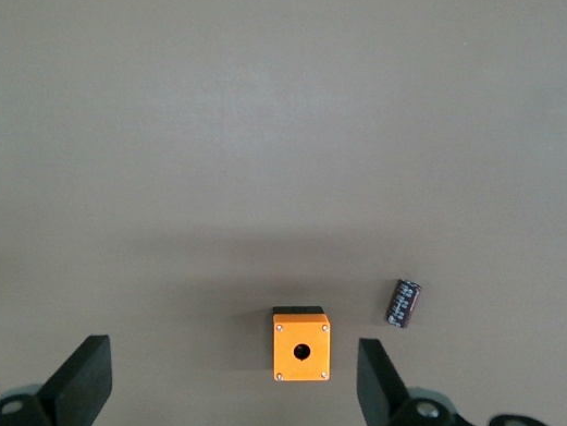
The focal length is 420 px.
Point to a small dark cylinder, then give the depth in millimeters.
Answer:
[403,302], 593 millimeters

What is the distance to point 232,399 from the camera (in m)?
0.620

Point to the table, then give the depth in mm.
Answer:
[231, 380], 616 mm

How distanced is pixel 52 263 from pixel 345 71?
48.5 centimetres

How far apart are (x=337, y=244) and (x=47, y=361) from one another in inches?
17.64

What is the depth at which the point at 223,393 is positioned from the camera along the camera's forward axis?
2.027 feet

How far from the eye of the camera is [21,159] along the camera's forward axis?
0.557 metres

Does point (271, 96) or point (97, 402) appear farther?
point (271, 96)

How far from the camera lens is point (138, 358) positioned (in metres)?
0.603

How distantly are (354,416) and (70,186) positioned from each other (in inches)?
20.68

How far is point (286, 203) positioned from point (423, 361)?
30.8cm

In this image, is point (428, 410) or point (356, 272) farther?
point (356, 272)

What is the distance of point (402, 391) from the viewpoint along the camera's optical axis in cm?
11.9

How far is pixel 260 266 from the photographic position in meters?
0.597

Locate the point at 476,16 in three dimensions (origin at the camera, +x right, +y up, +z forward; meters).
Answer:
(0.263, 0.268, 0.571)

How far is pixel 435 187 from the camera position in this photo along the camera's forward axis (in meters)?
0.598

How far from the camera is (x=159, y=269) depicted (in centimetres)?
58.8

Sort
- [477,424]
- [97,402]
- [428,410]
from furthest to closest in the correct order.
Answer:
[477,424] > [97,402] > [428,410]

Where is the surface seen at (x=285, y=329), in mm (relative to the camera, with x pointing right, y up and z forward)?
(2, -150, 550)
